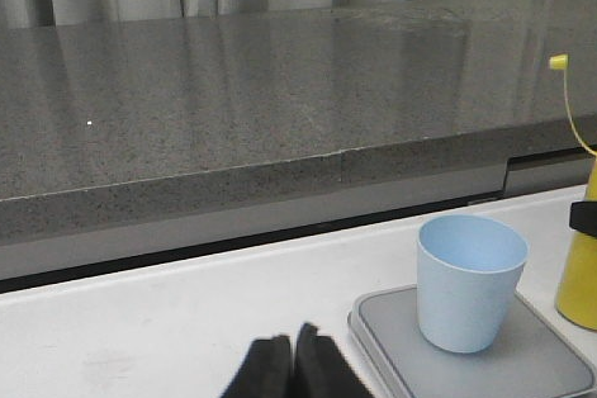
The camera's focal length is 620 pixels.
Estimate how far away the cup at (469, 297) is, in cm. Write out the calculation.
Real size ≈ 10.1 cm
Edges: (467, 353), (474, 215)
Apparent size = √((474 − 467)² + (353 − 215)²) = 138 px
Distance from the camera = focal length × real size ÷ apparent size = 620 × 10.1 ÷ 138 = 45.4 cm
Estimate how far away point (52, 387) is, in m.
0.482
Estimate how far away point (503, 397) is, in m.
0.426
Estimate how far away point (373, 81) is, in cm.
80.3
